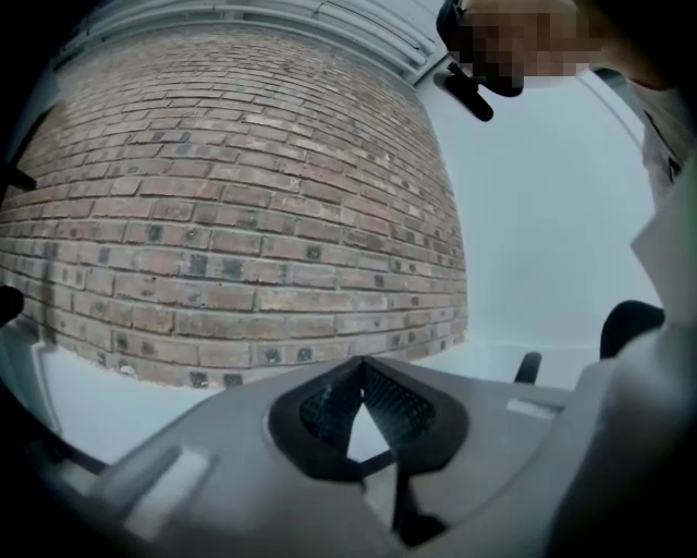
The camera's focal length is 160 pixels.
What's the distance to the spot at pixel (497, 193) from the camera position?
That's 0.619m.

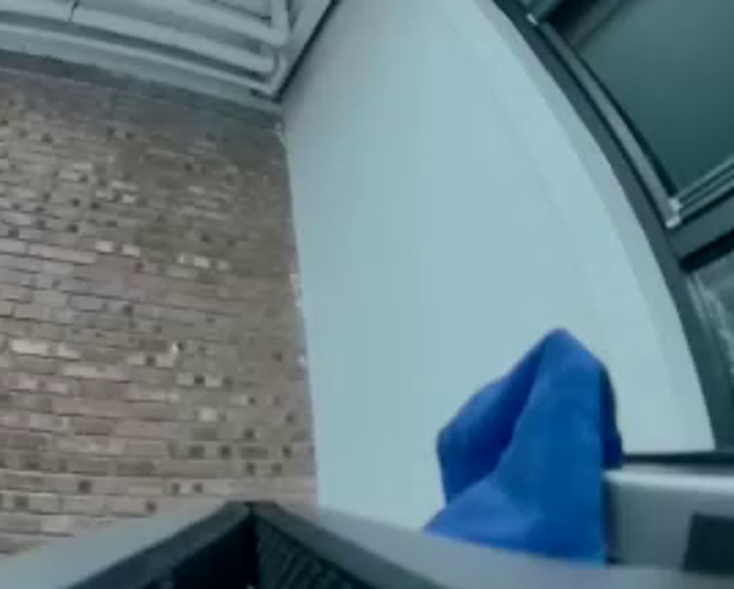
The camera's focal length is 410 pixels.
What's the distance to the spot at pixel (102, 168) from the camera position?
That's 1.305m.

